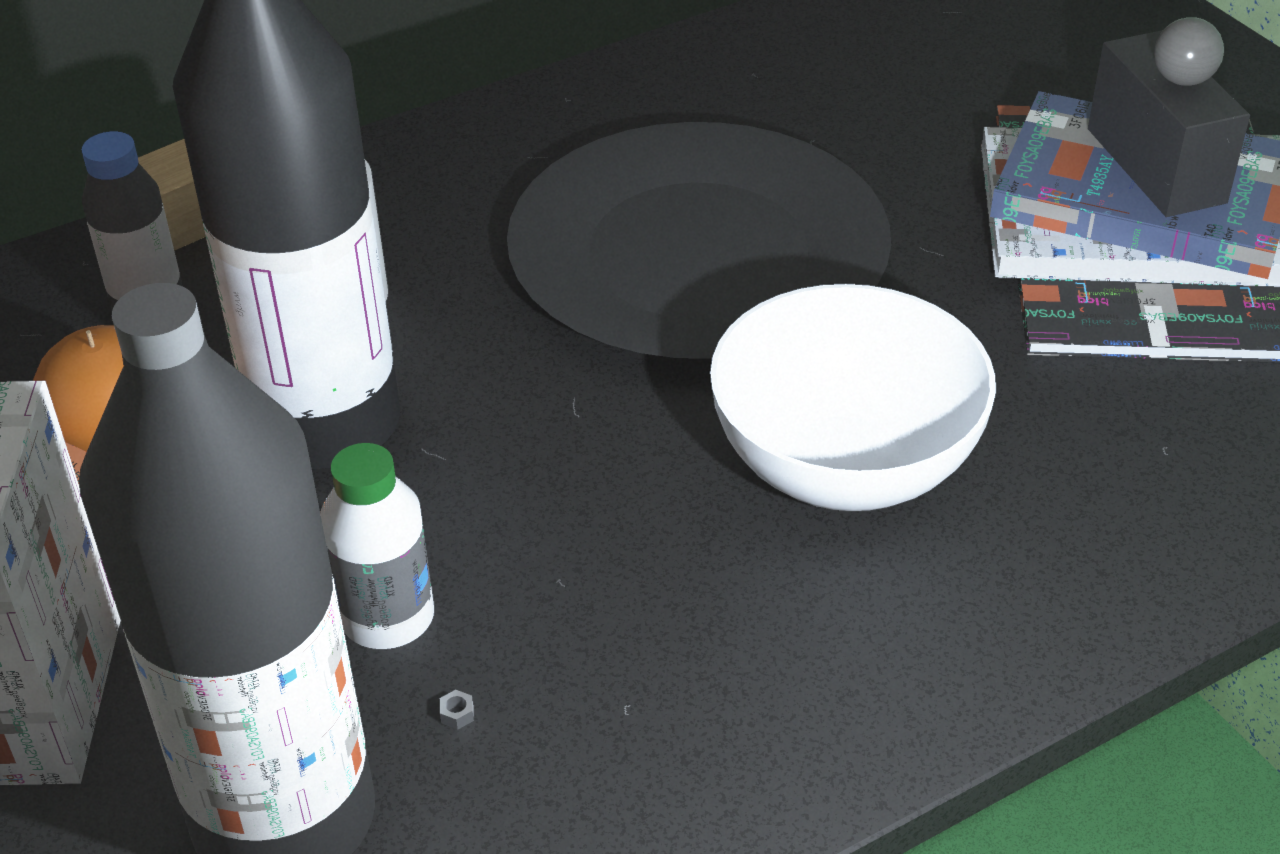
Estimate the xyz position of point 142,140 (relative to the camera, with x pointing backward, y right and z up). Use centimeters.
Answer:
(-152.9, -41.2, 23.7)

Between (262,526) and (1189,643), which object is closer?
(262,526)

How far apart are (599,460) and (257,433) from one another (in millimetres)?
372

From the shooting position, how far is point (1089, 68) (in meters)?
1.330

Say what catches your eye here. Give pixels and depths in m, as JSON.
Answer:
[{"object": "bottle", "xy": [125, 217], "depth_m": 1.088}, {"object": "box", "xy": [1166, 128], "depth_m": 1.099}]

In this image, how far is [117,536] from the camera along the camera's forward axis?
693 mm

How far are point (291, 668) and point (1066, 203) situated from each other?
0.603 m

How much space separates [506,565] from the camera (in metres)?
0.991

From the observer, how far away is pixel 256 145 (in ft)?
2.931

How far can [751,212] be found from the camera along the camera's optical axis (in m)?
1.206

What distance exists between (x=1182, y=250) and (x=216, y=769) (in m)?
0.661

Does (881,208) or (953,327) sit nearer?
(953,327)

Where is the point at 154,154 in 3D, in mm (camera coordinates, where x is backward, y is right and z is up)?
(-1192, -313, 176)

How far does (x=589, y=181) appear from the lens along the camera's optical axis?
1.221 m

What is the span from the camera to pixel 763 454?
964mm

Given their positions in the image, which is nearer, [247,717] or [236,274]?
[247,717]

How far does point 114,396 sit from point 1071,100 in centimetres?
74.3

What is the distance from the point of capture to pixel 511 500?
102.6 cm
